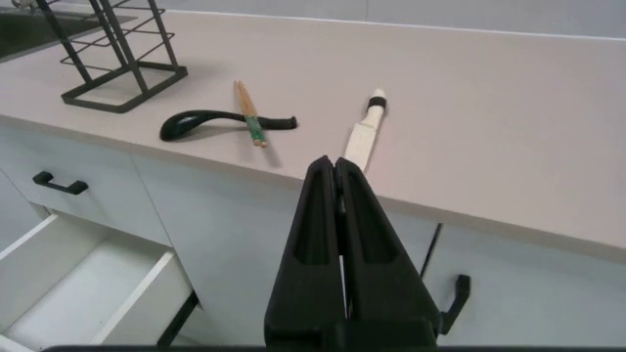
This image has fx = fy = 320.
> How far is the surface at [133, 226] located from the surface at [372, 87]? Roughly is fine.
0.47 m
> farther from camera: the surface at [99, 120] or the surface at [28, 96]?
the surface at [28, 96]
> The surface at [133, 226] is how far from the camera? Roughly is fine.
0.55 m
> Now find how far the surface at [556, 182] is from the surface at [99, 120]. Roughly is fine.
0.55 m
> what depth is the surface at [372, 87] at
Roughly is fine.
0.49 m
